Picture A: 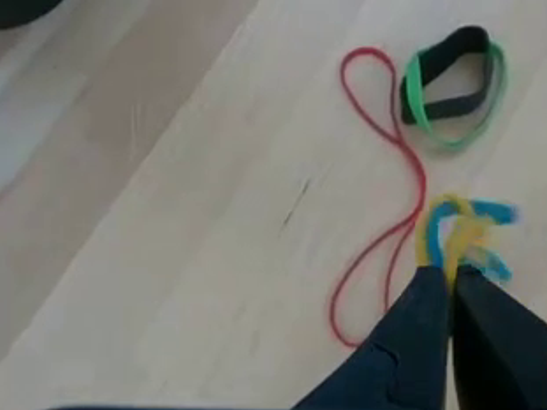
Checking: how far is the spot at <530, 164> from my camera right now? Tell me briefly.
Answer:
I'd estimate 0.247 m.
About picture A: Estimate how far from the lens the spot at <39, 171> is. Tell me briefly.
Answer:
0.292 m or so.
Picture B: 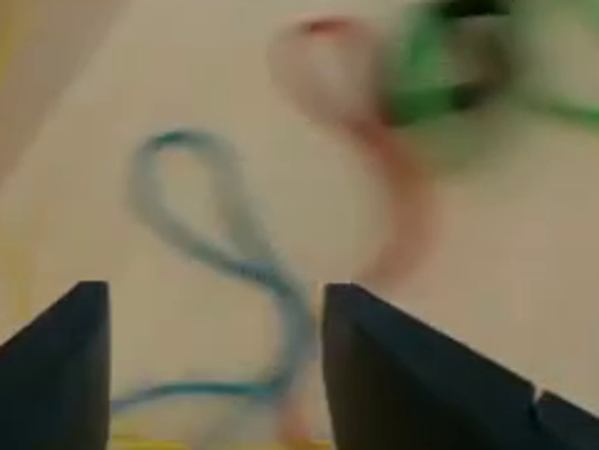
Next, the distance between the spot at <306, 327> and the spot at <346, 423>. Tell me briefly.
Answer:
Somewhere around 0.136 m.
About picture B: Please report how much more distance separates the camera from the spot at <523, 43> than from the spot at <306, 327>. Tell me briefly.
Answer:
That's about 0.045 m.
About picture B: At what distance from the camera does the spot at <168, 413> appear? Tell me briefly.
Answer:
Estimated at 0.221 m.
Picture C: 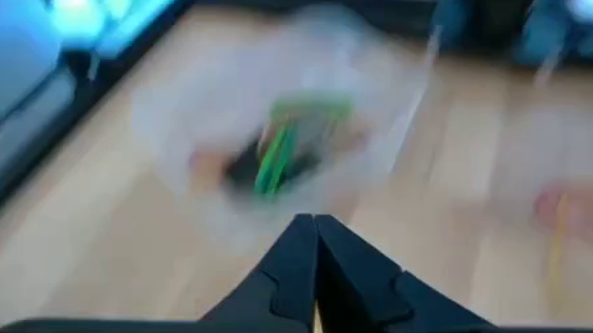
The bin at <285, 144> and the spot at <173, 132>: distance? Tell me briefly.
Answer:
I'd say 0.118 m.
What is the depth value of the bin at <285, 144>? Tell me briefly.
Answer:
0.367 m from the camera.
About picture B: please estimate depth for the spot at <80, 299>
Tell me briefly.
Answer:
About 0.096 m from the camera.
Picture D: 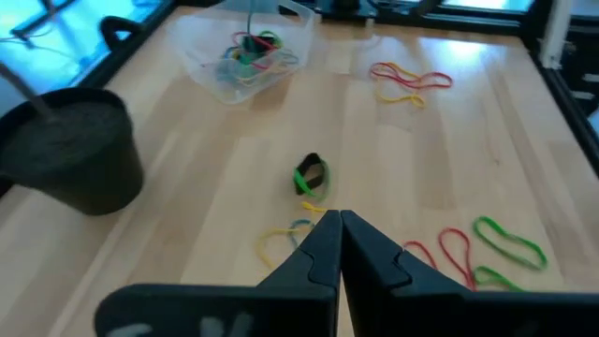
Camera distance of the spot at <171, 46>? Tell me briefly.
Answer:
It's 0.554 m away.
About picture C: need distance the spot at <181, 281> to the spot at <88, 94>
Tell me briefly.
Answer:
The distance is about 0.237 m.
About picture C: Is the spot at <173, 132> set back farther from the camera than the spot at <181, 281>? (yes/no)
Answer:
yes
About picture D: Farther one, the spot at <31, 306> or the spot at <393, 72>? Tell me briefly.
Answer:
The spot at <393, 72> is more distant.
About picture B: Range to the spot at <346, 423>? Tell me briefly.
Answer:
0.100 m or so.
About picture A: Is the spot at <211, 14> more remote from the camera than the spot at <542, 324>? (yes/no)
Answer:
yes
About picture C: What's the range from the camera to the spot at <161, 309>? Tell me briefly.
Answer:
Roughly 0.298 m.
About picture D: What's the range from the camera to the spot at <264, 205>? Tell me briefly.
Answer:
0.346 m, roughly.
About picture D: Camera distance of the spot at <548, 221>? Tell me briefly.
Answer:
It's 0.339 m away.
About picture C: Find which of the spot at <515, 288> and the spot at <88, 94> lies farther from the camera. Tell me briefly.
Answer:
The spot at <88, 94>.
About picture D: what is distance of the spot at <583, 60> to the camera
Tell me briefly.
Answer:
0.604 m, roughly.
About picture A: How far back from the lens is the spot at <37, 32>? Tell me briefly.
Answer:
I'd say 0.310 m.
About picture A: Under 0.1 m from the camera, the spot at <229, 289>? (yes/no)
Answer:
no
